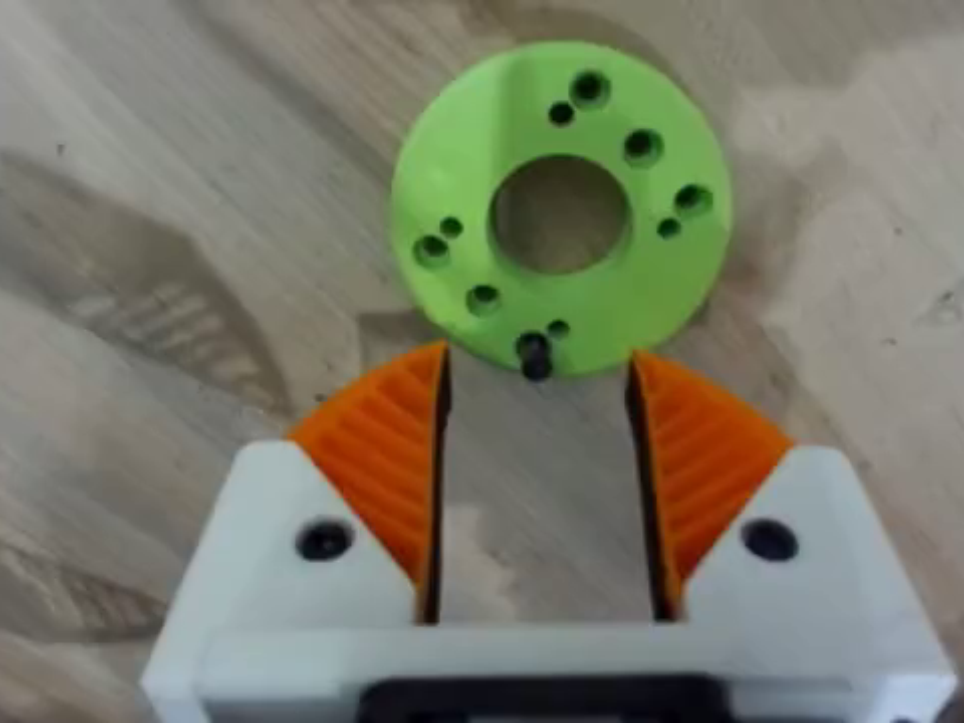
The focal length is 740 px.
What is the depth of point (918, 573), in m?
0.26
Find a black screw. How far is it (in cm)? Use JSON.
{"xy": [531, 344], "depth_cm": 20.0}
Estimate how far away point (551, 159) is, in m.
0.20
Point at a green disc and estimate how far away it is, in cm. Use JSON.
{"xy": [563, 99], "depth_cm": 17.6}
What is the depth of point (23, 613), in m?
0.28
